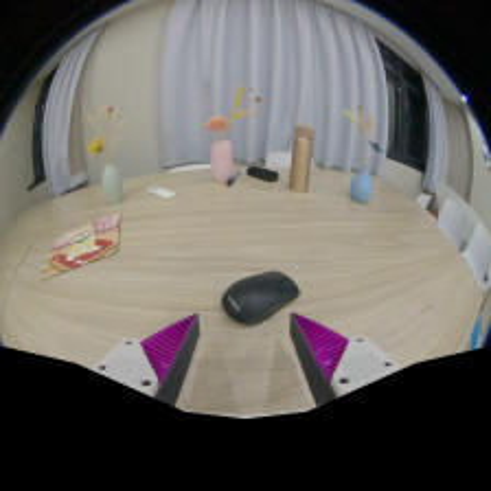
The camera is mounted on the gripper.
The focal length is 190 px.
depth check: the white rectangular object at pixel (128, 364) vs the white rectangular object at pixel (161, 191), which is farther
the white rectangular object at pixel (161, 191)
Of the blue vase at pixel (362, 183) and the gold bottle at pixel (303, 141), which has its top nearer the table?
the blue vase
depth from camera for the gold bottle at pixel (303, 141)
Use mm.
489 millimeters
